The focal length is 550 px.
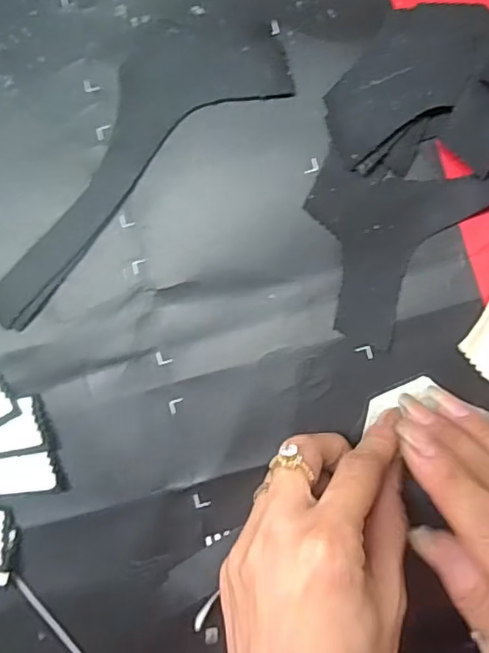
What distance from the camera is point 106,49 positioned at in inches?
10.79

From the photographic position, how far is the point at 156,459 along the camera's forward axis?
28.3 cm

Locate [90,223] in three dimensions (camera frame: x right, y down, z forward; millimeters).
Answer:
(-76, -52, 280)

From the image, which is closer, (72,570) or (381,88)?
(381,88)

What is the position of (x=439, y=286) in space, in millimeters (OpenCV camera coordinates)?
(94, -19, 260)

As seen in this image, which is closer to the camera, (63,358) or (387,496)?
(387,496)

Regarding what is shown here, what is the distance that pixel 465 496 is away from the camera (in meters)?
0.20

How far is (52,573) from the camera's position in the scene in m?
0.29

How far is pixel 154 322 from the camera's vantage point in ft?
0.92

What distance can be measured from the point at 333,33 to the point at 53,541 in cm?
28.4

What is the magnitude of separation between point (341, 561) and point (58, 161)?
8.76 inches

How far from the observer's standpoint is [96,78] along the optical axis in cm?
27.6

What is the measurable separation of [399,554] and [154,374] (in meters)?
0.14

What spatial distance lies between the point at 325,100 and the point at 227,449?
0.580ft

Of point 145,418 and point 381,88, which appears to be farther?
point 145,418

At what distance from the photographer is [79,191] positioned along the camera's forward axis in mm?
278

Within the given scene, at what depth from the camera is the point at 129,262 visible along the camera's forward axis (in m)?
0.28

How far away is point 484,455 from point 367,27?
0.20m

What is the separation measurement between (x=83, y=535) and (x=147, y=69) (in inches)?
9.13

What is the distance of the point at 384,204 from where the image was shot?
260mm

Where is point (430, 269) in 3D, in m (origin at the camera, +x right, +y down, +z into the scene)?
(0.091, -0.028, 0.261)
